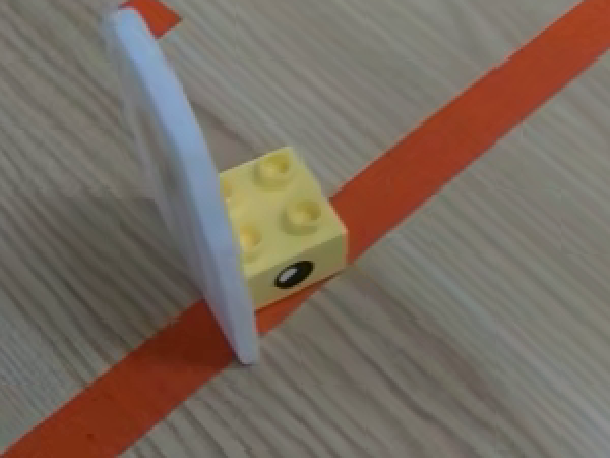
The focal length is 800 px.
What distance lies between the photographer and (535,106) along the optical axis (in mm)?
239

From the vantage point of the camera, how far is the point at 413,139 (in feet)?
0.773

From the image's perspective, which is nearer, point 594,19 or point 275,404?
point 275,404

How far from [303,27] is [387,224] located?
7.7 cm

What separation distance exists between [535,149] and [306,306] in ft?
0.272

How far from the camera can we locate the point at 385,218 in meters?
0.223

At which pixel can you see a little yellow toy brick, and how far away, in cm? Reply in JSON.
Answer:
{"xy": [279, 216], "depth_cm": 19.9}

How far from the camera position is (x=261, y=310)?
21.1 cm

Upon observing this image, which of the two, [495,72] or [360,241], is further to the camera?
[495,72]

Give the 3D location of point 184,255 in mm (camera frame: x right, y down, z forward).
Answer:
(-31, 7, 214)

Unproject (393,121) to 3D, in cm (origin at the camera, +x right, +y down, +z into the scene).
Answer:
(2.7, -3.2, 24.0)

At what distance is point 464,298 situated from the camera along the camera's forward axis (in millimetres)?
209

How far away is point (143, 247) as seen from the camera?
223 millimetres

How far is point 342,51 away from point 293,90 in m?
0.021

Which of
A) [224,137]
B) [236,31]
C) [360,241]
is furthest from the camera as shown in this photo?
[236,31]

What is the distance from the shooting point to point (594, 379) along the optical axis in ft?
0.640

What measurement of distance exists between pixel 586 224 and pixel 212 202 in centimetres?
11.7

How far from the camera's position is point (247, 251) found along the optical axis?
195 mm
